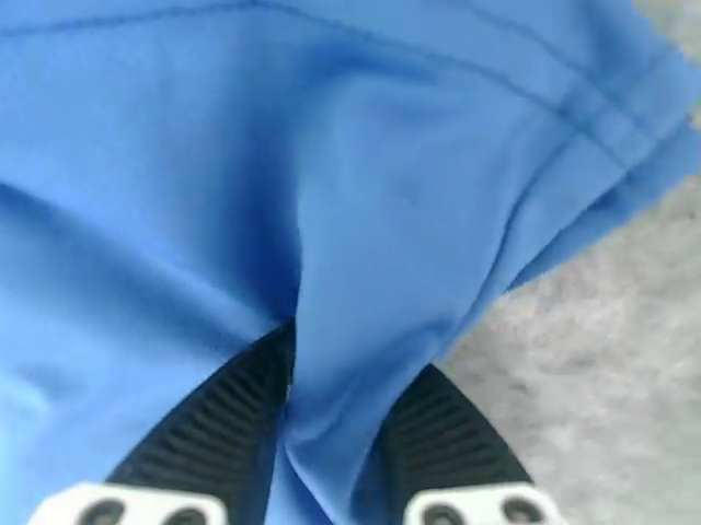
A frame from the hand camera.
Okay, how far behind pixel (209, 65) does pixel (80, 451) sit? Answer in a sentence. Depth-wise, pixel (80, 451) exceeds pixel (209, 65) by 4.6 centimeters.
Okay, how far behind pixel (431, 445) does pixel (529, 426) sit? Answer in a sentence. Depth-wise, pixel (529, 426) exceeds pixel (431, 445) by 4.9 centimeters.
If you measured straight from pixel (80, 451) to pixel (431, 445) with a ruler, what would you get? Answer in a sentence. The distance from pixel (80, 451) to pixel (431, 445) is 10.7 centimeters.
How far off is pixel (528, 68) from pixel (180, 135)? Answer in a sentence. A string stretched from pixel (180, 135) to pixel (528, 68) would measure 6.9 centimeters.
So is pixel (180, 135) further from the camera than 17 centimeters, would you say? No.
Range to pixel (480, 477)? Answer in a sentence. Pixel (480, 477) sits 8.5 centimeters from the camera.
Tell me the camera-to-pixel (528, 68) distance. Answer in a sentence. Relative to the camera, pixel (528, 68) sits at a depth of 9.0 centimeters.
